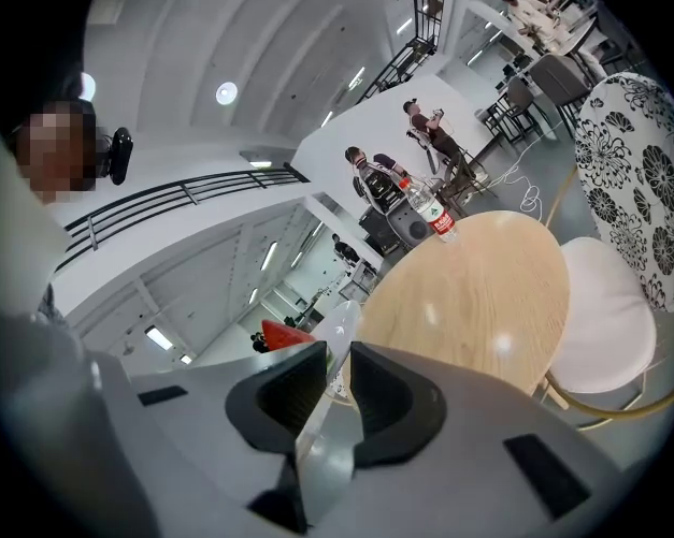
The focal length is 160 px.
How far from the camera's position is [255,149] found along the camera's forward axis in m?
3.583

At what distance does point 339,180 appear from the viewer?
142.28 inches

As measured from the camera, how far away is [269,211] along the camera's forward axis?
2.659m

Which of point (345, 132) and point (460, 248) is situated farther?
point (345, 132)

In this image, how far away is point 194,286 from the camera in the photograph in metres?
2.455

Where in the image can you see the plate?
[341,323]

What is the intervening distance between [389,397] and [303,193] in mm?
3857

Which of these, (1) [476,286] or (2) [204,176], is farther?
(2) [204,176]

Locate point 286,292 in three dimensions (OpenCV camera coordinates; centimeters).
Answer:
(-188.1, 88.6, 587.2)

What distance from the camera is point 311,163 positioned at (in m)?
3.666

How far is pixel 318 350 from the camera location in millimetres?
97

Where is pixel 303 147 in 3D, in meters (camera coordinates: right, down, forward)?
(-0.859, -3.108, 3.520)

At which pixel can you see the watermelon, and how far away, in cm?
(282, 335), 14.0 cm

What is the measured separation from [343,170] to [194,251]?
11.150 feet

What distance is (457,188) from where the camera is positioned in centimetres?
149.7

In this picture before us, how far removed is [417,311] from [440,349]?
12.0cm

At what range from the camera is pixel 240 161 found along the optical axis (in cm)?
313.3

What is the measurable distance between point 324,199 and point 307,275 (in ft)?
9.224

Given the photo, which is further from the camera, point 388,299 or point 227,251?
point 227,251
